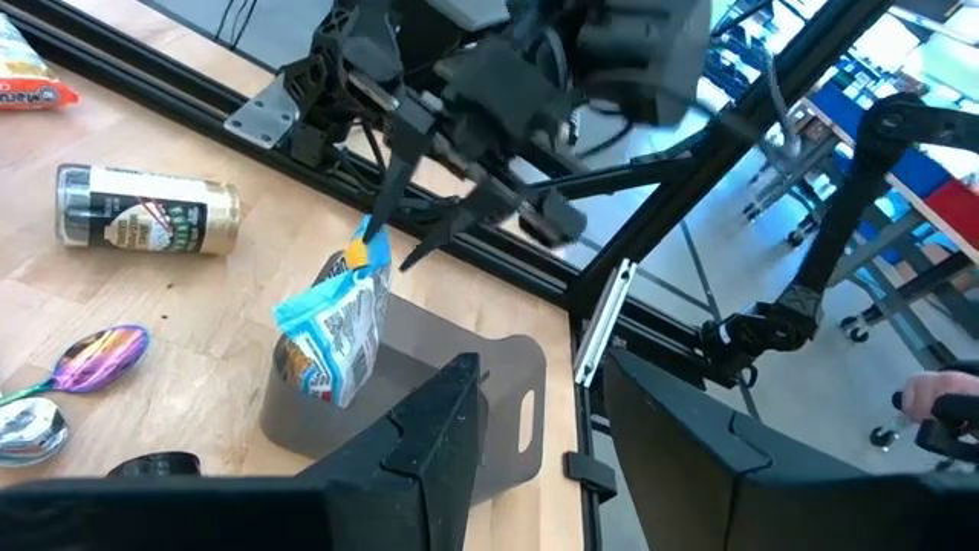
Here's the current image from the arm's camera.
[INFO] estimated width of the barcoded jar: 5.7cm
[INFO] depth reading for the packet at (331, 319): 28.4cm
[INFO] sensor-to-spoon at (103, 354) distance: 30.6cm
